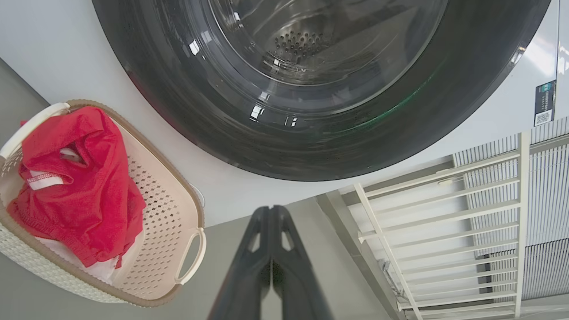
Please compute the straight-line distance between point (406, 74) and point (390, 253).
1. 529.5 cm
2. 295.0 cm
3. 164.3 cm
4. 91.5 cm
3
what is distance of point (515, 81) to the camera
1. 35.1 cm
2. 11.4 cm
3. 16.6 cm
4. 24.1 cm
1
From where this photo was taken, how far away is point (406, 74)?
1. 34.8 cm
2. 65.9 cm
1
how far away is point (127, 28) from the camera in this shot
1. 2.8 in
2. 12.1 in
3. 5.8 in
2
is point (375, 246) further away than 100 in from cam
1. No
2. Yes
1
